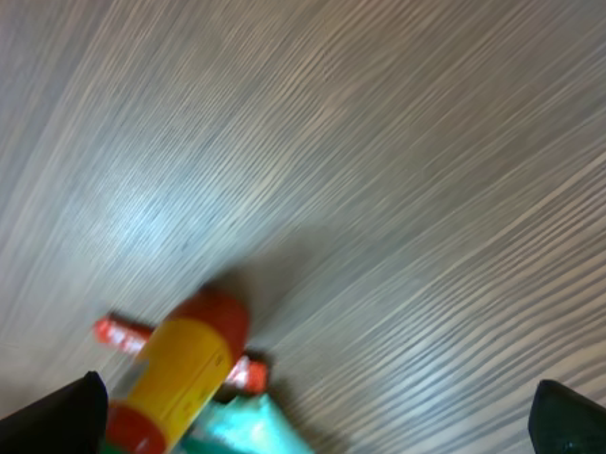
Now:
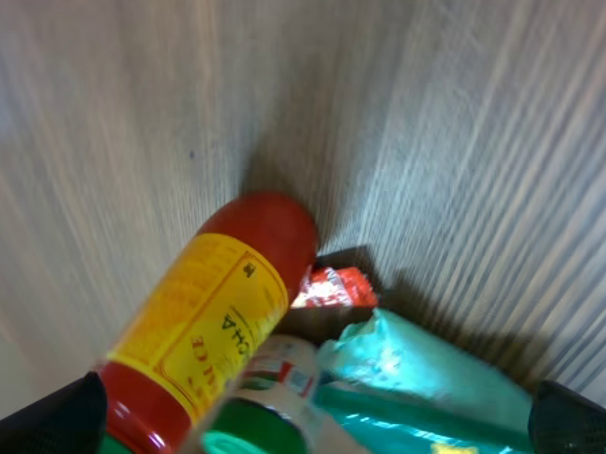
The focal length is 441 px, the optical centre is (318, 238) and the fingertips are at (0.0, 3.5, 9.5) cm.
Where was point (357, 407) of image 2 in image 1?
out of view
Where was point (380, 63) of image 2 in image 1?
[347, 272]
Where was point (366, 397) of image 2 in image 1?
[219, 449]
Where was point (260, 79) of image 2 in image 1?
[271, 240]
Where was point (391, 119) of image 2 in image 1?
[334, 301]
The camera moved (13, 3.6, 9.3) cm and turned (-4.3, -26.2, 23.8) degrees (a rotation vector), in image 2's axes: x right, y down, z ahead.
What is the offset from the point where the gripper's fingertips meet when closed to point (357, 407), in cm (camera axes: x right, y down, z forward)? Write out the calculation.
In image 1: out of view, so can't triangulate
Estimated depth: about 26.6 cm
Right of the camera = (x - centre x) * depth / focal length = (357 - 318) * 26.6 / 441 = 2.4 cm
Down from the camera = (y - centre y) * depth / focal length = (407 - 238) * 26.6 / 441 = 10.2 cm
Offset = (right, down, depth) - fingertips = (2.4, 10.2, 26.6) - (0.0, 3.5, 9.5) = (2.4, 6.7, 17.1) cm
Between the fingers? no
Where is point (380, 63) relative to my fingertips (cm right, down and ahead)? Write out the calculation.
In image 1: (347, 272)
Lens distortion: small
Corrected for the turn = (347, 272) rotated by (4.3, 26.2, -23.8) degrees = (572, 179)
Disparity in x = 572 - 380 = 192 px
Pixels from centre = 572 - 318 = 254 px
Depth = (focal length * move right - pixels from centre * move ahead) / disparity = (441 * 13 - 254 * 9.3) / 192 = (5733 - 2362.2) / 192 = 3370.8 / 192 = 17.6 cm
Right of the camera = (x - centre x) * depth / focal length = (380 - 318) * 17.6 / 441 = 2.5 cm
Down from the camera = (y - centre y) * depth / focal length = (63 - 238) * 17.6 / 441 = -7.0 cm
Offset = (right, down, depth) - fingertips = (2.5, -7.0, 17.6) - (0.0, 3.5, 9.5) = (2.5, -10.5, 8.1) cm
Between the fingers? no
